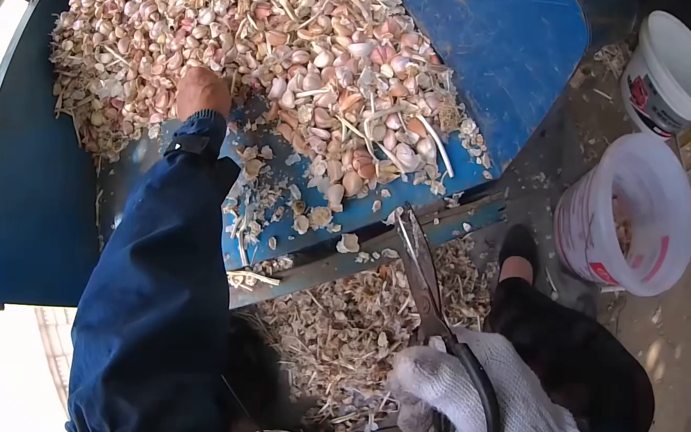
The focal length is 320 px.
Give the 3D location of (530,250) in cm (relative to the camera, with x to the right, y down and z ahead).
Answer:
(43.1, 7.7, 65.7)

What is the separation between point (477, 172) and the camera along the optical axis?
349mm

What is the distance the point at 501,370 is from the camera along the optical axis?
0.15 m

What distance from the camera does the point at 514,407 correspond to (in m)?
0.14

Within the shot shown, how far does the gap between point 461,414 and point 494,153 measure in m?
0.28

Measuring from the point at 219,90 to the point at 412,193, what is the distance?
0.26 m

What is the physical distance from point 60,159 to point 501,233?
903mm

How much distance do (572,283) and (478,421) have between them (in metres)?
0.67

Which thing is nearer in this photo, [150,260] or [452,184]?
[150,260]

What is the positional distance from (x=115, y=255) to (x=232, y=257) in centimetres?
19.3

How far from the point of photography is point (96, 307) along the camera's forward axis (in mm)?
180

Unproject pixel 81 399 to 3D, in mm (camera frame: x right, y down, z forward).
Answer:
(-137, 102, 109)

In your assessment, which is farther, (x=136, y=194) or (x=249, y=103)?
(x=249, y=103)

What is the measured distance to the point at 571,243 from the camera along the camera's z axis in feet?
1.78

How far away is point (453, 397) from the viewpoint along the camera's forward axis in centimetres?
14.5

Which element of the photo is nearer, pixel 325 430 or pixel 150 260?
pixel 150 260

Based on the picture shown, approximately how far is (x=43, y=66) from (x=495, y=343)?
30.07 inches

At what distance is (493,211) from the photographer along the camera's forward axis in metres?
0.34

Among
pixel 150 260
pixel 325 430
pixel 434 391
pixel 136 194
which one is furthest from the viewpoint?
pixel 325 430

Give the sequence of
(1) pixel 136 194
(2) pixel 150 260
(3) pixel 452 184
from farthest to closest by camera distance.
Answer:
(3) pixel 452 184 > (1) pixel 136 194 > (2) pixel 150 260

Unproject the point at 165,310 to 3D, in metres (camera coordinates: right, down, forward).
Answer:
(-0.119, 0.065, 0.186)

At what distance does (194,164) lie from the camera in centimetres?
28.2

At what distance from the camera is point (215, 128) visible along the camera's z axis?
12.57 inches
